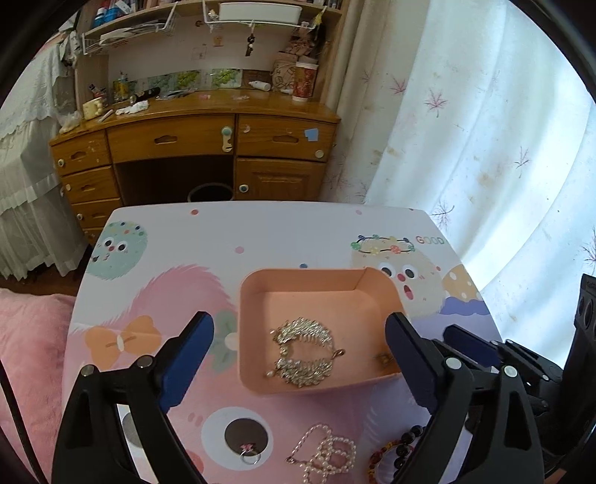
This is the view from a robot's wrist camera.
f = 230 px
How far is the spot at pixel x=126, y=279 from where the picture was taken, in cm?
24 cm.
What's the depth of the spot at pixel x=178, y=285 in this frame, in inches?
10 in.
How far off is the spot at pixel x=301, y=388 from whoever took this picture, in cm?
20 cm.
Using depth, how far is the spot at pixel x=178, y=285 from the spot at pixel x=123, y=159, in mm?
713 mm.
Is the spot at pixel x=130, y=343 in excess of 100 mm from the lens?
Yes.
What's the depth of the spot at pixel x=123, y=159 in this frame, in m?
0.61 m.
